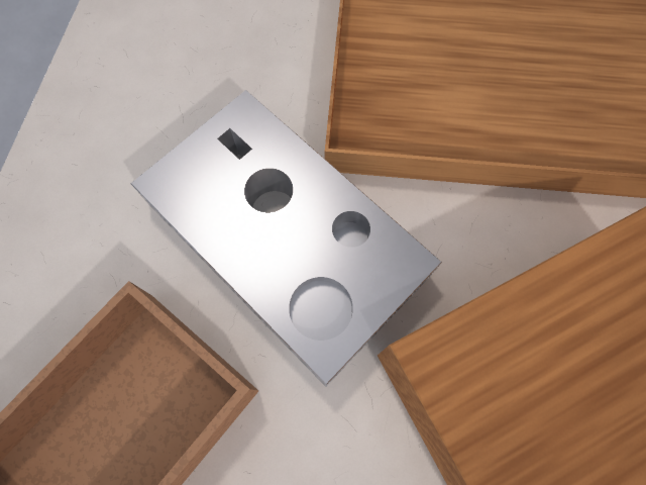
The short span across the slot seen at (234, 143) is 10 mm.
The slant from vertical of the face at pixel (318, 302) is 90°.
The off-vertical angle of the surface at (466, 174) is 0°.
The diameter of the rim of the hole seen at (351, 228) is 21 mm.
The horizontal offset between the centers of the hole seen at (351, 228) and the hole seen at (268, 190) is 51 mm.
